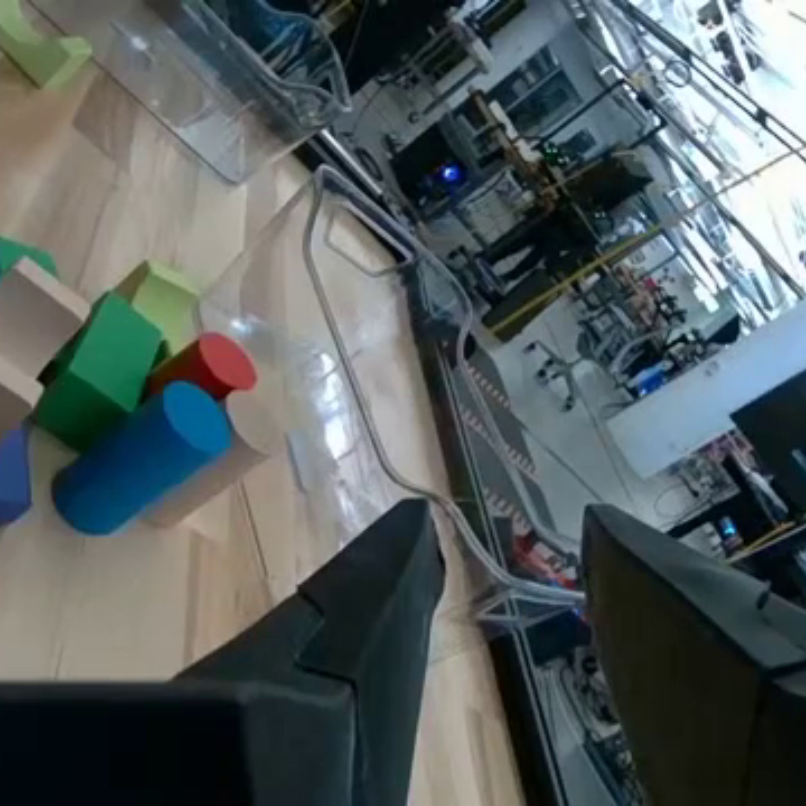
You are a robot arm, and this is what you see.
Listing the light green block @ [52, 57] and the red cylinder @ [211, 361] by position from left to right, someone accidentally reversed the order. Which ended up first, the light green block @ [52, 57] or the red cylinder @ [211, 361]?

The red cylinder.

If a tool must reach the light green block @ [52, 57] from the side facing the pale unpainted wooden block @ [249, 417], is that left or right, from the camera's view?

Right.

